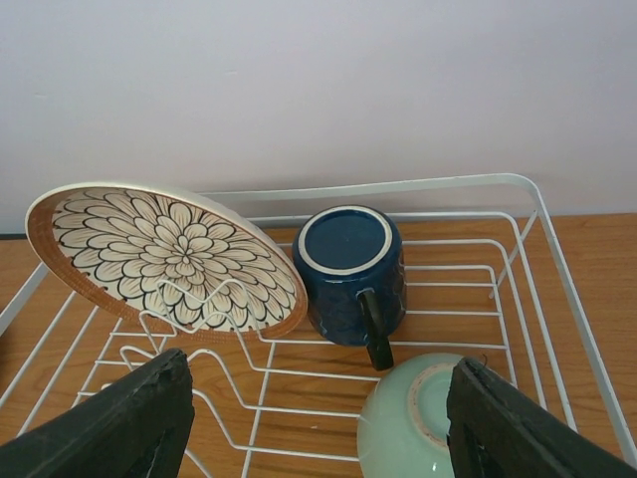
Query: Suppose a sheet of paper hides the photo's left half. Would most of the plate at column 113, row 239 be hidden?
Result: yes
Query: Which border of the image, right or left, is farther from the plate at column 113, row 239?
Result: right
